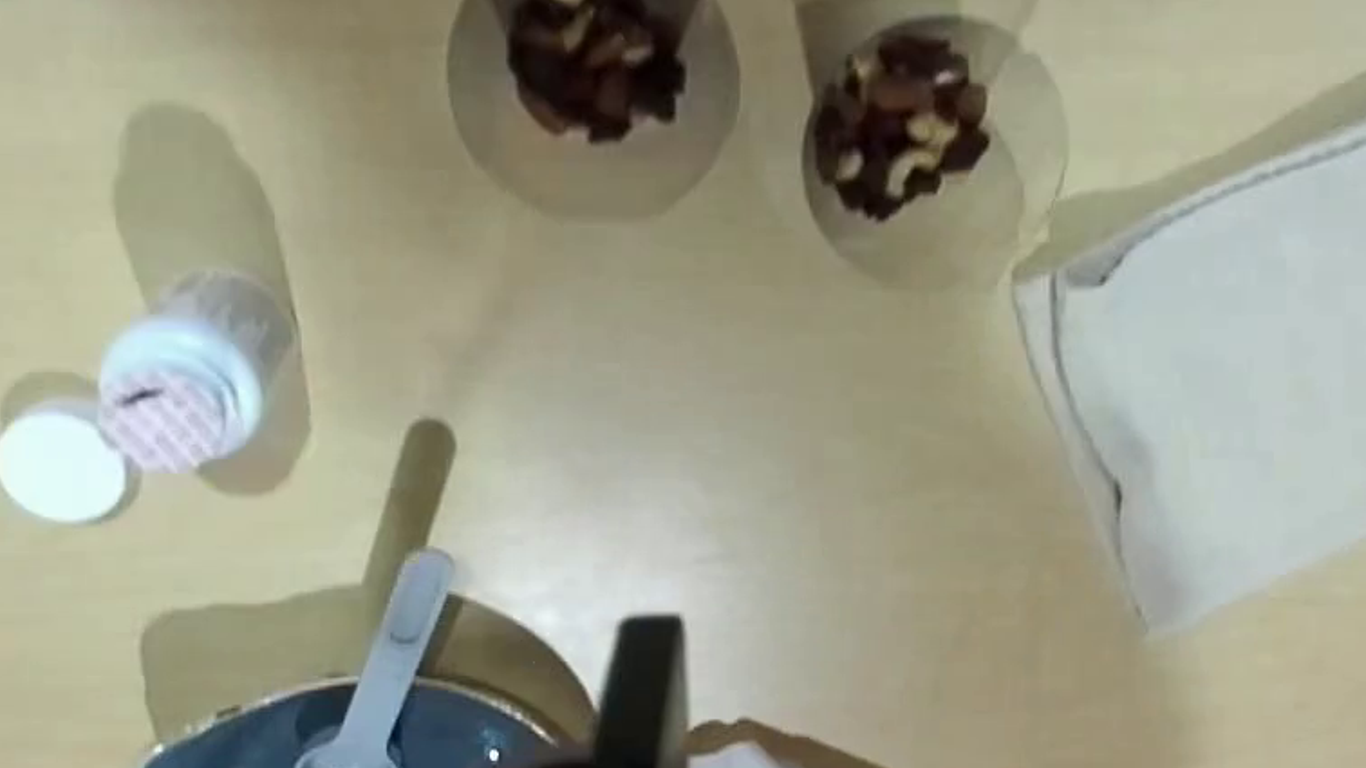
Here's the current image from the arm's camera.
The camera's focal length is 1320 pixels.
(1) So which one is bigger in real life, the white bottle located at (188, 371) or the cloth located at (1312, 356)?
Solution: the cloth
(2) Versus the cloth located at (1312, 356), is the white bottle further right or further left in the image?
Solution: left
